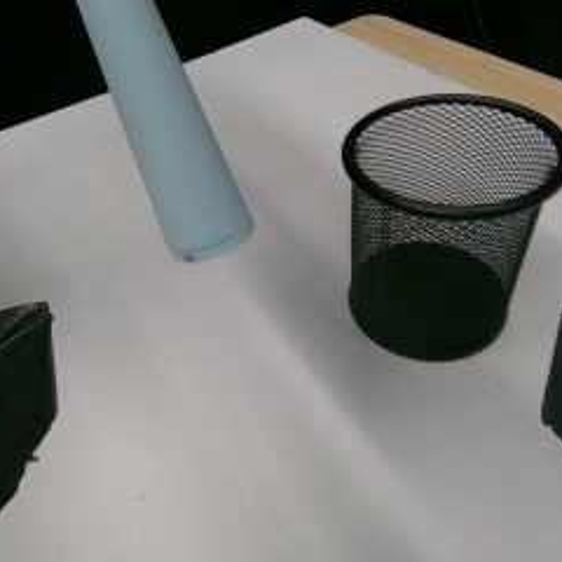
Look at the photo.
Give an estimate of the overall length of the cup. Around 12.4 cm long.
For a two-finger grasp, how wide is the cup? Just about 8.0 cm.
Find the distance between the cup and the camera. 24.3 cm or so.
